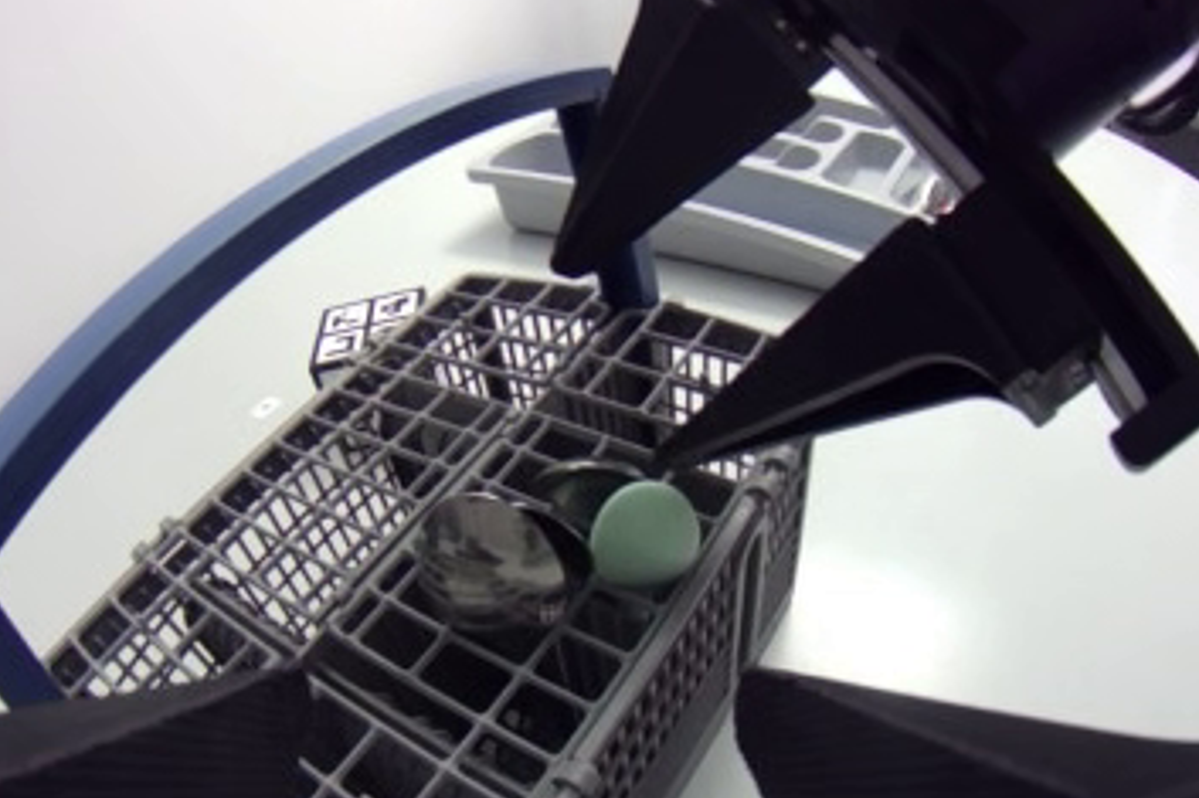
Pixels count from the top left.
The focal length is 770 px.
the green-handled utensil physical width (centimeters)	2.5
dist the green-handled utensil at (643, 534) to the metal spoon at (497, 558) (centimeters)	3.1
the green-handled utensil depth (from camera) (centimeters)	16.2
